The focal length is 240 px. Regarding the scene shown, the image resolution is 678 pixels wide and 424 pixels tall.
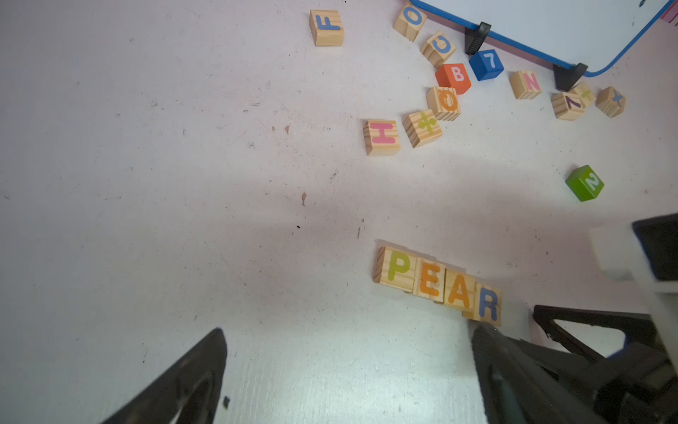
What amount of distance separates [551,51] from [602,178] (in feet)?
0.55

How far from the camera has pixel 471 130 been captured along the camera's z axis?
10.75 inches

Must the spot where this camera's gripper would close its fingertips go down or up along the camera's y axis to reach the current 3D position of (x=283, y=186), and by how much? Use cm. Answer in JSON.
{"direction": "up", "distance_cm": 6.8}

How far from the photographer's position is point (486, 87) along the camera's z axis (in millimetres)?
296

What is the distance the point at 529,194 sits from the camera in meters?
0.27

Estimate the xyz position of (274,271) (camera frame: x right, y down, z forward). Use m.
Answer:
(-0.051, 0.046, 0.186)

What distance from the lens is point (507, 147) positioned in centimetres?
28.1

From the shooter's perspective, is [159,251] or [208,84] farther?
[208,84]

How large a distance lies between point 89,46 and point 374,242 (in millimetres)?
281

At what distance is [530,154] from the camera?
11.31 inches

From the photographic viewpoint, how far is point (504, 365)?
72mm

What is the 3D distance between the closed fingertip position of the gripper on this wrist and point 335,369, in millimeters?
107

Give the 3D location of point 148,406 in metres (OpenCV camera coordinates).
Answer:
(-0.052, 0.051, 0.065)

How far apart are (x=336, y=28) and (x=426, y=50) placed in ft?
0.36

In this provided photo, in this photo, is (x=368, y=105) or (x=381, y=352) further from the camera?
(x=368, y=105)

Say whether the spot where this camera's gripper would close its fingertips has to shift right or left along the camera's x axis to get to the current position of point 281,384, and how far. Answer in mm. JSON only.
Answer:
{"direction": "left", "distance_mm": 41}

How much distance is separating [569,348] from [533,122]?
9.53 inches

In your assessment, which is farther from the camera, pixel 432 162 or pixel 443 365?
pixel 432 162

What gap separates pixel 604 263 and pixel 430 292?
108mm

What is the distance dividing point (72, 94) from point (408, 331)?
1.047 feet

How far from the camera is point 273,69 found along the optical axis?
0.23 meters

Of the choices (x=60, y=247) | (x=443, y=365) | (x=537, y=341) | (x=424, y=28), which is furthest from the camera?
(x=424, y=28)

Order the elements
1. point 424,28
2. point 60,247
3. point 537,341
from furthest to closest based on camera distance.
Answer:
point 424,28, point 537,341, point 60,247

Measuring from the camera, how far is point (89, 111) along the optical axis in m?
0.18

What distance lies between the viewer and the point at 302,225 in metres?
0.20

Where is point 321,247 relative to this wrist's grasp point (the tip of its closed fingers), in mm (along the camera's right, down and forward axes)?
(-15, -19, 105)

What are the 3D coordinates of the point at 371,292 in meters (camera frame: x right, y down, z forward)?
(0.027, 0.067, 0.201)
